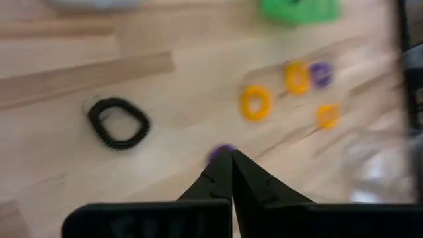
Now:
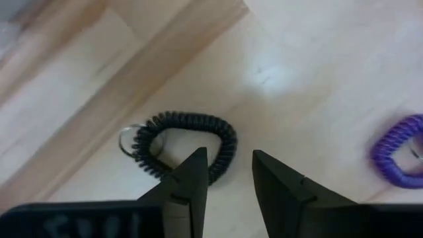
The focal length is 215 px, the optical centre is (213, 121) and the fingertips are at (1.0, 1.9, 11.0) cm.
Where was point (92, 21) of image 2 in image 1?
[99, 34]
